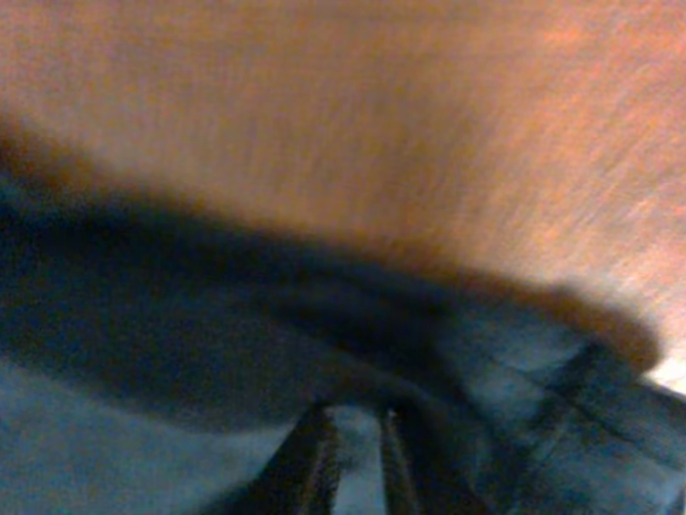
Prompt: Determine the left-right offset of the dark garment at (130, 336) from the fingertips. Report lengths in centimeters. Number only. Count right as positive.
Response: -6.0

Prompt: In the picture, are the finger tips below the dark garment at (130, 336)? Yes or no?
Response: yes

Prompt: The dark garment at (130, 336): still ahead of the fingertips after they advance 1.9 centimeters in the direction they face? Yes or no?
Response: yes

